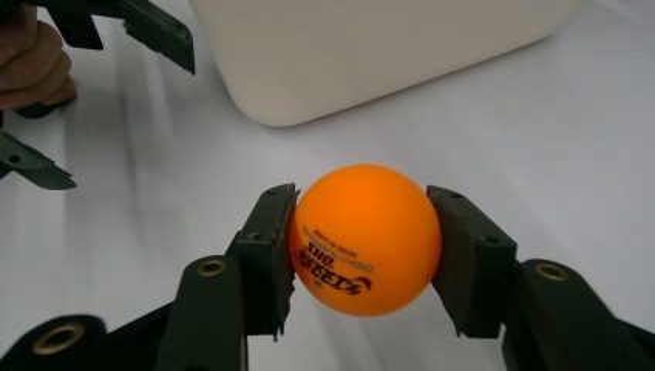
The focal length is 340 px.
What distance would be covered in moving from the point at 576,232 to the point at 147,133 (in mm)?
255

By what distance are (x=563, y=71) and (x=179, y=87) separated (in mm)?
267

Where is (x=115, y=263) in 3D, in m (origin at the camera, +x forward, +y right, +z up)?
(0.174, -0.110, -0.041)

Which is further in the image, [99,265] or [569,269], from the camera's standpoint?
[99,265]

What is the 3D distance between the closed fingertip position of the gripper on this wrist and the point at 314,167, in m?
0.09

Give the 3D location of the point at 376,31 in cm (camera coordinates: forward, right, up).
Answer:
(16.6, 2.4, 7.6)

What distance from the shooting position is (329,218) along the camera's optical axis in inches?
2.56

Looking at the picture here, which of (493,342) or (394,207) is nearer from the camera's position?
(394,207)

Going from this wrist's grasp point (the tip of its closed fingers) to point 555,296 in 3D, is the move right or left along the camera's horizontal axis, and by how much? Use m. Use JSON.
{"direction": "right", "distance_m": 0.031}

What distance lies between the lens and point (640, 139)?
19.7 centimetres

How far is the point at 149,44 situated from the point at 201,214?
0.307 feet

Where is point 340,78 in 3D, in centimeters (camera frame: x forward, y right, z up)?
(18.5, 0.8, 5.9)

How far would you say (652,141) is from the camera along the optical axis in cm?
19.6

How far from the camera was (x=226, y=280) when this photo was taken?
0.202 ft

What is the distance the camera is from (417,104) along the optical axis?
0.22m

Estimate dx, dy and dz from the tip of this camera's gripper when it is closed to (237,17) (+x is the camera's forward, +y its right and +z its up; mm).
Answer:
(29, -47, 77)

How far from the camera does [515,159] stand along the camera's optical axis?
0.636 ft

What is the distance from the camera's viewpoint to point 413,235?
0.217 feet

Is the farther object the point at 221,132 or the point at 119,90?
the point at 119,90

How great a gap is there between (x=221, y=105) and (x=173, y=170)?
0.182ft

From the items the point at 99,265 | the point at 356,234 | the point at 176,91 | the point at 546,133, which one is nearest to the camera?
the point at 356,234

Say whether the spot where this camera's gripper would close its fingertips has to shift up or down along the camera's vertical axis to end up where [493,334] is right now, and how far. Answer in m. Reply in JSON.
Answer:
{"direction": "down", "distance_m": 0.025}

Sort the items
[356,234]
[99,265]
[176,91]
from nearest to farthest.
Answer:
[356,234]
[99,265]
[176,91]

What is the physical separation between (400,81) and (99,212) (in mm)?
193

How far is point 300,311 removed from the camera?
15.7 cm

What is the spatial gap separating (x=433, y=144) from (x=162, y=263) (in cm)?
16.5

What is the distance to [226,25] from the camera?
0.477 ft
